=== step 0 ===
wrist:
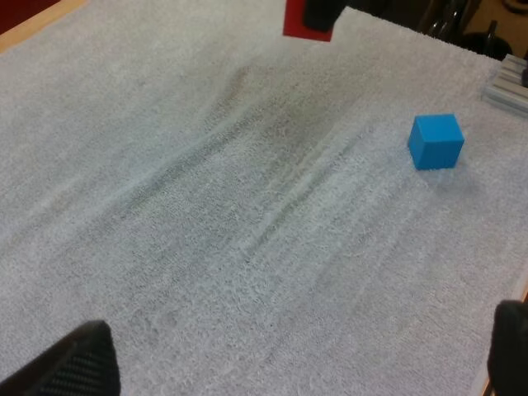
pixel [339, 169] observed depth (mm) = 497
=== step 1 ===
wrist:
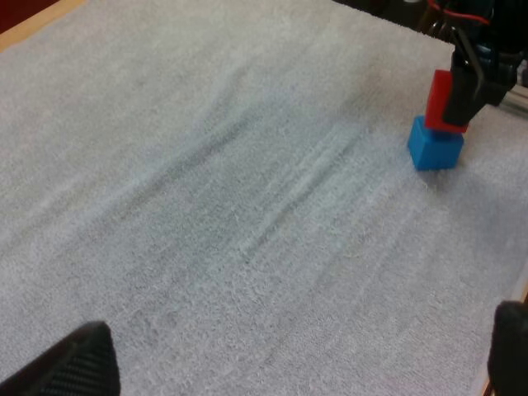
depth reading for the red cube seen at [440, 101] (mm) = 446
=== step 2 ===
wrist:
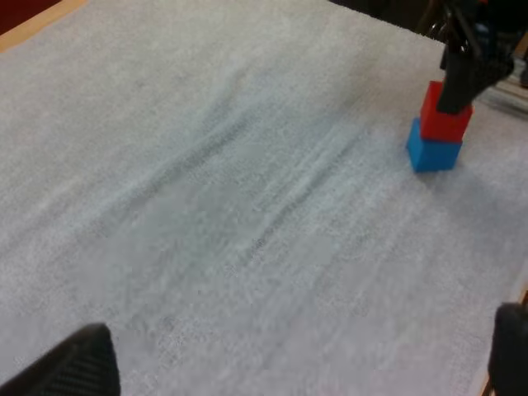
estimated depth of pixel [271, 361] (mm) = 381
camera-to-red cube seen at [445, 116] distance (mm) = 450
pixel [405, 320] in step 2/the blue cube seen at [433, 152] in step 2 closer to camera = pixel [405, 320] in step 2
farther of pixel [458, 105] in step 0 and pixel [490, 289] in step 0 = pixel [458, 105] in step 0
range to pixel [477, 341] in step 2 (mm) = 390
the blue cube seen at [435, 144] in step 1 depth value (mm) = 475
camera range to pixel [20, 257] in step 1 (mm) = 434
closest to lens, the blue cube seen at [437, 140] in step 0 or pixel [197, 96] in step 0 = blue cube seen at [437, 140] in step 0
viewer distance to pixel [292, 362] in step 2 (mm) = 381
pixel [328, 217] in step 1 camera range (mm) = 461
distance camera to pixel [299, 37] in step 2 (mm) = 627
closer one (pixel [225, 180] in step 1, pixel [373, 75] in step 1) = pixel [225, 180] in step 1
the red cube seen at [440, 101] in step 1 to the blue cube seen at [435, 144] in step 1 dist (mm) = 46
